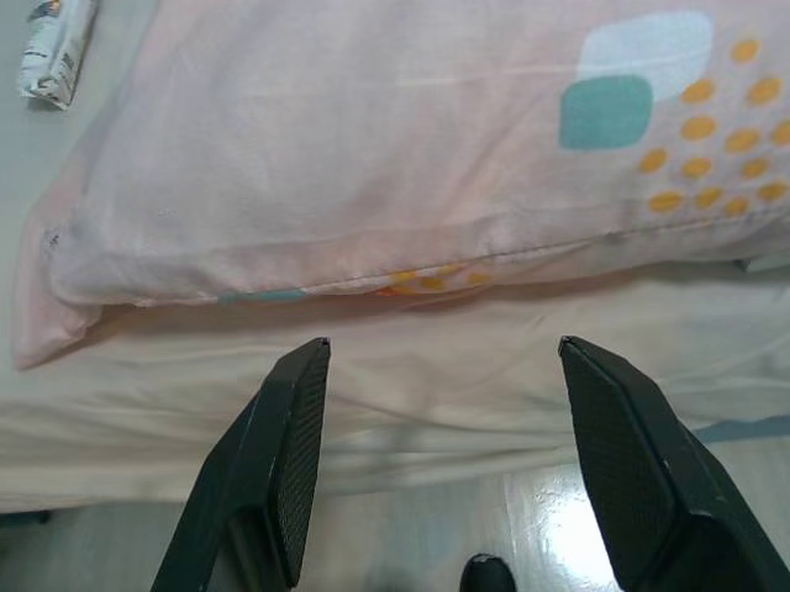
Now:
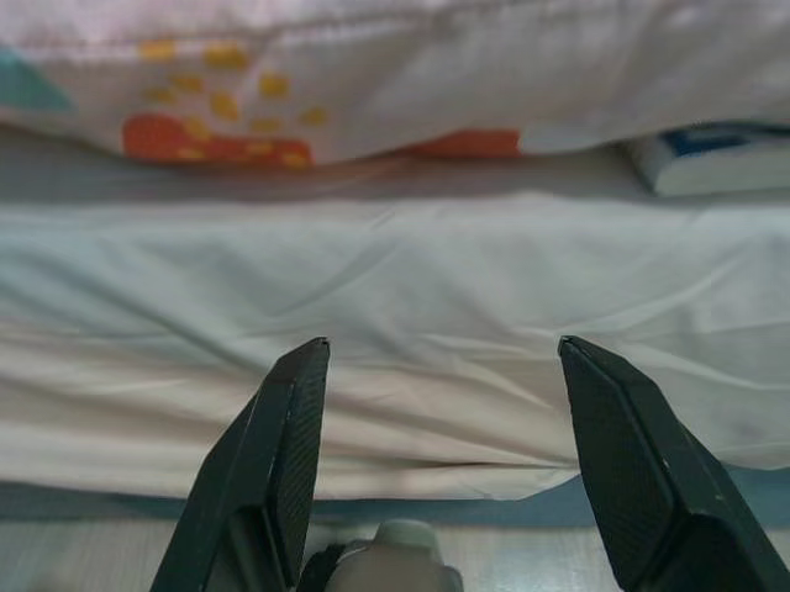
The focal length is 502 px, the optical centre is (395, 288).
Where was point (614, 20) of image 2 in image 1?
[741, 230]
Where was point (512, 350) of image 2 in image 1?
hidden
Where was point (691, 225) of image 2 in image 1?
[777, 304]
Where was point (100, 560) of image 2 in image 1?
hidden
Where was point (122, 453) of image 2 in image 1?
hidden
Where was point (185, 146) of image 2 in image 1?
[389, 297]
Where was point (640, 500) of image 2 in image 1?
on the gripper
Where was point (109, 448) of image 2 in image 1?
hidden
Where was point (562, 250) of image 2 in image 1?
[675, 331]
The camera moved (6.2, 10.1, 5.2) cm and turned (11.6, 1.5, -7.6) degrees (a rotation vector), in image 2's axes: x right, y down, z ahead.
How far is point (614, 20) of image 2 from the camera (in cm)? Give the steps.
In image 1: (741, 230)
Lens distortion: small
Corrected for the turn = (741, 230) rotated by (-11.6, -1.5, 7.6) degrees = (722, 377)
Parallax in y = 377 - 20 = 357 px
Pixels from centre = 377 - 288 = 89 px
Depth = (focal length * move down - pixels from centre * move ahead) / parallax = (502 * 10.1 - 89 * 5.2) / 357 = (5070.2 - 462.8) / 357 = 4607.4 / 357 = 12.9 cm
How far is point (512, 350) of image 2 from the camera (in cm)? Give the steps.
In image 1: hidden, so can't triangulate
Estimated depth ~ 20.8 cm
